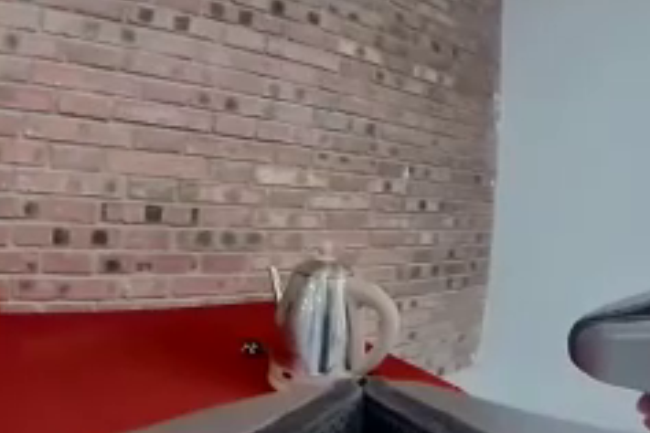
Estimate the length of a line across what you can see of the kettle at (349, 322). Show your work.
Actual size ≈ 18.8 cm
Opposite edges: (278, 322), (399, 322)
Apparent size = 399 - 278 = 121 px
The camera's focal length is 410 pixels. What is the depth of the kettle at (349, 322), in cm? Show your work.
Depth = focal length · actual size / apparent size = 410 · 18.8 / 121 = 63.7 cm
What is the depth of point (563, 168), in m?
1.461
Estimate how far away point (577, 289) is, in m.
1.382
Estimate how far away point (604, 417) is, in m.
1.229
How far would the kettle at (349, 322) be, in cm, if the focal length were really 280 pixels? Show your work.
Depth = focal length · actual size / apparent size = 280 · 18.8 / 121 = 43.5 cm
